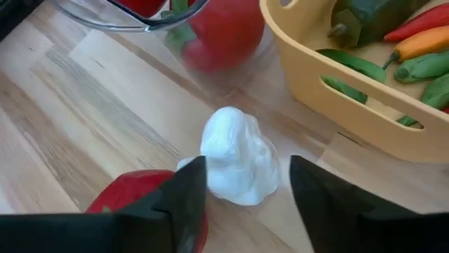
From the fingertips, the distance to the yellow basket at x=330, y=91 comes to 2.2 inches.
The forward distance from the fingertips along the approach axis to the white garlic at x=236, y=152 is 0.4 inches.
